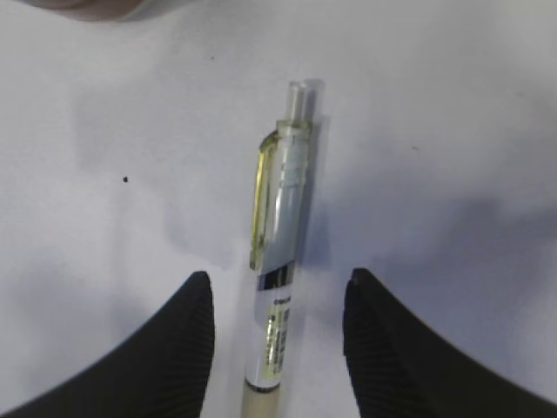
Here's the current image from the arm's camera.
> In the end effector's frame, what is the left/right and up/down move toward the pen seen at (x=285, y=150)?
0.003m right, 0.032m up
